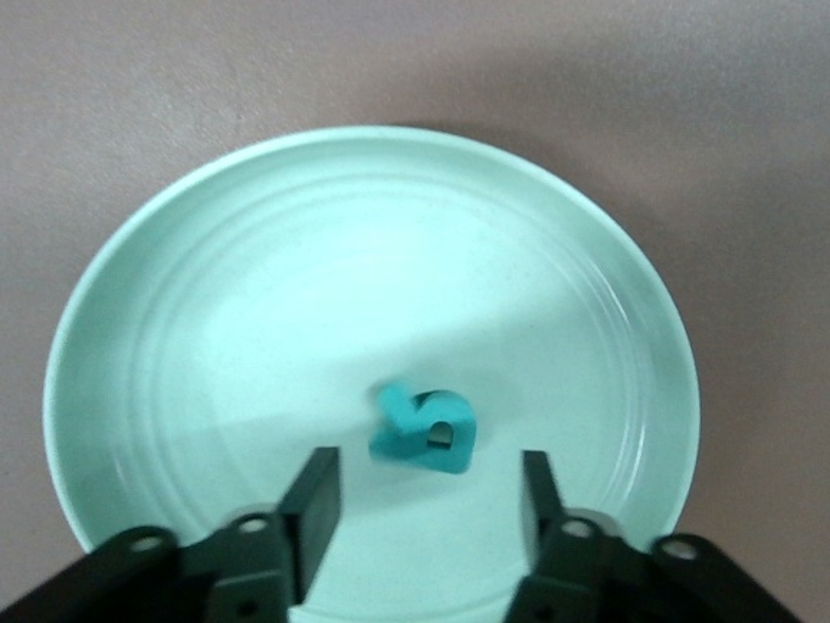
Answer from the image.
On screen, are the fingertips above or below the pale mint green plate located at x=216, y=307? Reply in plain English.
The fingertips appear below the pale mint green plate located at x=216, y=307 in the picture.
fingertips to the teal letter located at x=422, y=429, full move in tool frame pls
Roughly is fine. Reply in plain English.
The fingertips need to go 0cm left, 1cm up and 2cm forward.
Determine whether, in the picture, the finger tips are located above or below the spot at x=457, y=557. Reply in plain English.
In the picture, the finger tips are above the spot at x=457, y=557.
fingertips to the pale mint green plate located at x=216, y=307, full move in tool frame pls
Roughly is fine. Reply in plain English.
The fingertips need to go 7cm left, 5cm up and 2cm forward.
